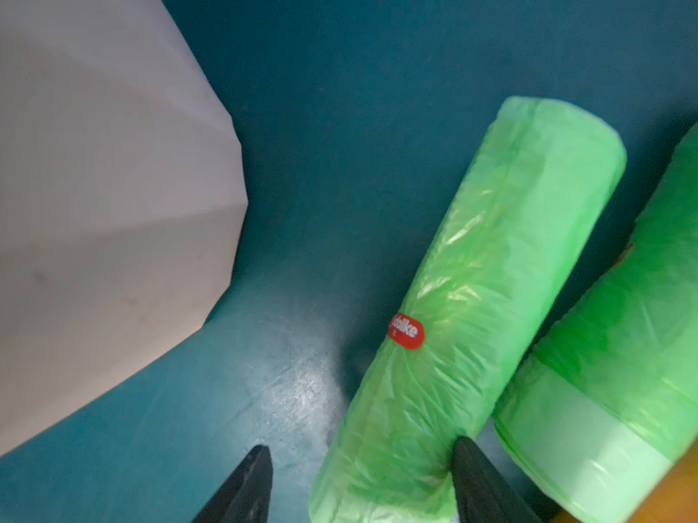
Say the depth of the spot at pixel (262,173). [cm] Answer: 14.1 centimeters
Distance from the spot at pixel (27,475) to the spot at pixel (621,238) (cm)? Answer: 32.1 centimeters
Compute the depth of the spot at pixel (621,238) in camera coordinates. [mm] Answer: 115 millimeters
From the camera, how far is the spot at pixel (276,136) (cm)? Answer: 14.0 centimeters
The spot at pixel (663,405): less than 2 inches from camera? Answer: no
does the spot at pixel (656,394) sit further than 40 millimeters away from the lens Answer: yes
